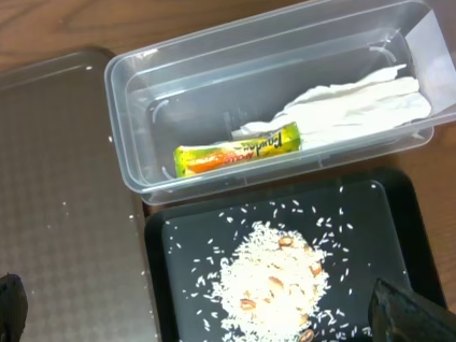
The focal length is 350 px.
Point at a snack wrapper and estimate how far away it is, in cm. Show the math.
Position in the image: (239, 155)
Opposite edges: (175, 163), (299, 136)
Size in pixels = sqrt((299 - 175)^2 + (163 - 136)^2) = 127 px
True size: about 13.2 cm
Distance = focal length * true size / size in pixels = 350 * 13.2 / 127 = 36.4 cm
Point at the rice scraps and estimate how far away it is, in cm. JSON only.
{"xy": [271, 279], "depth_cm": 36.9}
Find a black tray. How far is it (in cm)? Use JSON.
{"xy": [400, 258], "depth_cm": 35.7}
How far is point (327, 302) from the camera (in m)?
0.36
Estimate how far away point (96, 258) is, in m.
0.40
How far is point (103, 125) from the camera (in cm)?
42.1
